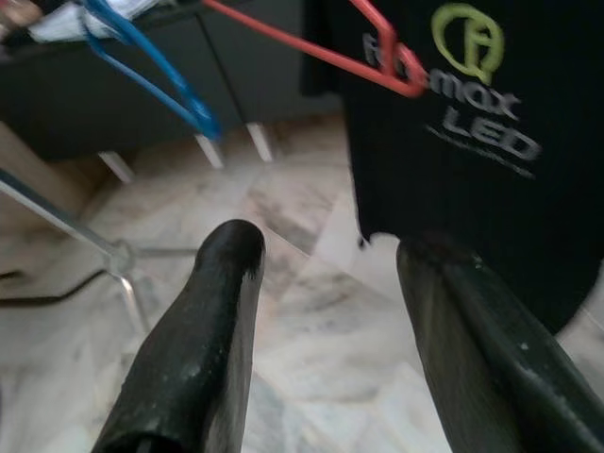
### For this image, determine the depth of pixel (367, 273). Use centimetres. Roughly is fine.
approx. 93cm

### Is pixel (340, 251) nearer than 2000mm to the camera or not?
yep

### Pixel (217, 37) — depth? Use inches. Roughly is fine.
approx. 35in

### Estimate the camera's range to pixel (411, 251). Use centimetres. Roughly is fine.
approx. 10cm

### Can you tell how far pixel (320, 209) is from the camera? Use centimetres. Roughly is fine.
approx. 108cm

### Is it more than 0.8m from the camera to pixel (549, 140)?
nope

